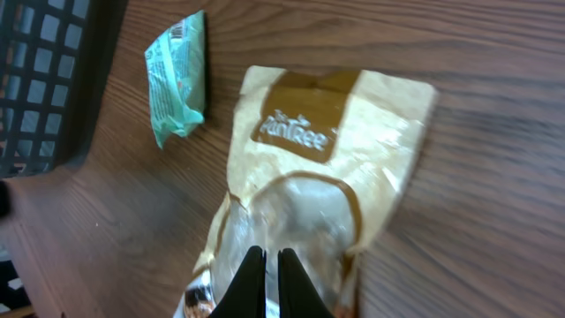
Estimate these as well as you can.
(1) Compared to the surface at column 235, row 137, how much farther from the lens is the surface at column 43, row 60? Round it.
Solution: 0.08m
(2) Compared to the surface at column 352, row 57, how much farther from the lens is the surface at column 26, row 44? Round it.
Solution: 0.09m
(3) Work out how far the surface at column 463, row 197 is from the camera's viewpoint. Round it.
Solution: 0.16m
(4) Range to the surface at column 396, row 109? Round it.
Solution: 0.16m
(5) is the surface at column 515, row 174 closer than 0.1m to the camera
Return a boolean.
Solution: false
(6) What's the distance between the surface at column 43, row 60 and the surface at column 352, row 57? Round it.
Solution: 0.34m
